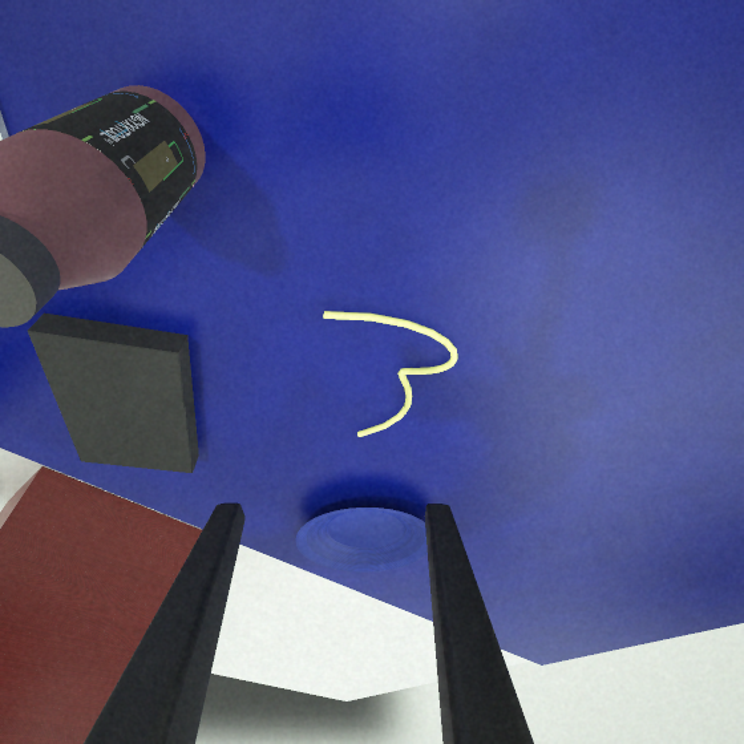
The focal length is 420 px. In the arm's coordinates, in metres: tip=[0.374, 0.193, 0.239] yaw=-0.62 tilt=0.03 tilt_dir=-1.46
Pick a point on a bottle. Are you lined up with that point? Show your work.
Bottle: pixel (89, 193)
Spot straight below the gripper: (349, 239)
Gap right in the picture ≈ -0.077 m
Gap up in the picture ≈ 0.063 m
Picture right, in the arm's axes = (cos(yaw), sin(yaw)) = (cos(-0.62), sin(-0.62)) = (0.814, -0.581)
Picture up, in the arm's axes = (-sin(yaw), cos(yaw)) = (0.581, 0.814)
Move = gap right × picture right + gap up × picture up = -0.077 × (0.814, -0.581) + 0.063 × (0.581, 0.814) = (-0.026, 0.096) m
New position = tip + move = (0.374, 0.193) + (-0.026, 0.096) = (0.348, 0.289) m
Distance to move = √((-0.026)² + 0.096²) = 0.099 m
Lined up (within 0.02 m)? 0.099 ≥ 0.02, so no
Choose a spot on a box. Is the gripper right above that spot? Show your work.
Box: pixel (121, 391)
Spot straight below the gripper: (349, 239)
Gap right in the picture ≈ -0.168 m
Gap up in the picture ≈ -0.104 m
Picture right, in the arm's axes = (cos(yaw), sin(yaw)) = (cos(-0.62), sin(-0.62)) = (0.814, -0.581)
Picture up, in the arm's axes = (-sin(yaw), cos(yaw)) = (0.581, 0.814)
Move = gap right × picture right + gap up × picture up = -0.168 × (0.814, -0.581) + (-0.104) × (0.581, 0.814) = (-0.197, 0.013) m
New position = tip + move = (0.374, 0.193) + (-0.197, 0.013) = (0.177, 0.206) m
Distance to move = √((-0.197)² + 0.013²) = 0.197 m
Lined up (within 0.02 m)? 0.197 ≥ 0.02, so no
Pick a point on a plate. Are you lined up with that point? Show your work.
Plate: pixel (363, 540)
Spot straight below the gripper: (349, 239)
Gap right in the picture ≈ 0.000 m
Gap up in the picture ≈ -0.372 m
Picture right, in the arm's axes = (cos(yaw), sin(yaw)) = (cos(-0.62), sin(-0.62)) = (0.814, -0.581)
Picture up, in the arm's axes = (-sin(yaw), cos(yaw)) = (0.581, 0.814)
Move = gap right × picture right + gap up × picture up = 0.000 × (0.814, -0.581) + (-0.372) × (0.581, 0.814) = (-0.216, -0.303) m
New position = tip + move = (0.374, 0.193) + (-0.216, -0.303) = (0.158, -0.110) m
Distance to move = √((-0.216)² + (-0.303)²) = 0.372 m
Lined up (within 0.02 m)? 0.372 ≥ 0.02, so no
